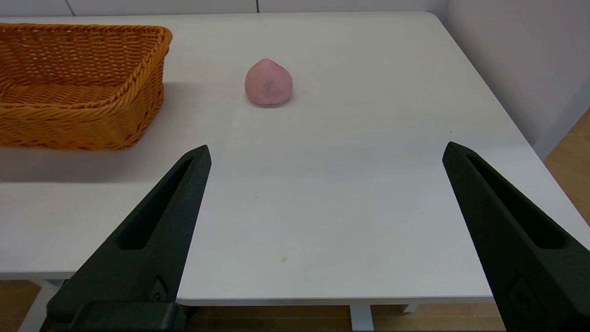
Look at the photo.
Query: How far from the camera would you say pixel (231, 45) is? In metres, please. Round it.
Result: ~0.54 metres.
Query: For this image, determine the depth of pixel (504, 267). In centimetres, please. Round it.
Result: ~8 centimetres.
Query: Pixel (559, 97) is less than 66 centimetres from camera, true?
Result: Yes.
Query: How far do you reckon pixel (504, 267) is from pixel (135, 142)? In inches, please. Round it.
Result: ~15 inches.
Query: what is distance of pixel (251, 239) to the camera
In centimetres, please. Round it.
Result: ~27 centimetres.
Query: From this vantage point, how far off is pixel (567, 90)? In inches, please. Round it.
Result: ~13 inches.
